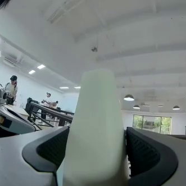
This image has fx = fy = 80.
Query: Depth to the surface at (144,54), please.
[1] 5.86 m
[2] 12.05 m
[3] 24.76 m
[4] 2.85 m
Result: [4] 2.85 m
Query: What's farther from the viewpoint: the surface at (117,49) or the surface at (139,46)?
[1] the surface at (117,49)
[2] the surface at (139,46)
Result: [1] the surface at (117,49)
Query: Work out how far the surface at (139,19) is from the surface at (117,49).
[1] 3.09 m
[2] 1.42 m
Result: [2] 1.42 m
Query: please estimate depth for the surface at (57,64)
[1] 2.63 m
[2] 0.67 m
[3] 1.33 m
Result: [1] 2.63 m
